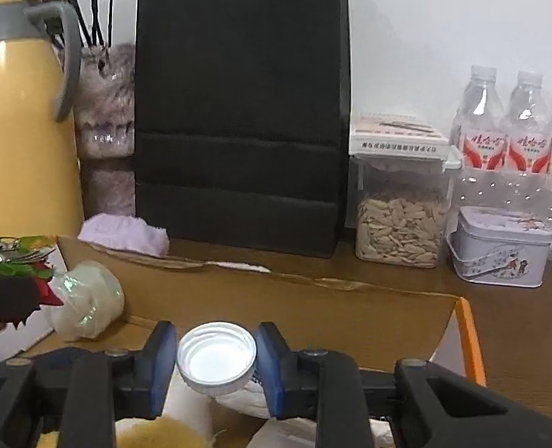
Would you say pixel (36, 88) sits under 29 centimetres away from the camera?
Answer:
no
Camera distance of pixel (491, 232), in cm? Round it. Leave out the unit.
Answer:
43
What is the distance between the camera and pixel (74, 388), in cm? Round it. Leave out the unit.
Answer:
8
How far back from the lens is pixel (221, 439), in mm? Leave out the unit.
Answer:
222
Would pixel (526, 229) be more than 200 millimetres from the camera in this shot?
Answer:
yes
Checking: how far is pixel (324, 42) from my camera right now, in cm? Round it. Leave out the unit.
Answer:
43
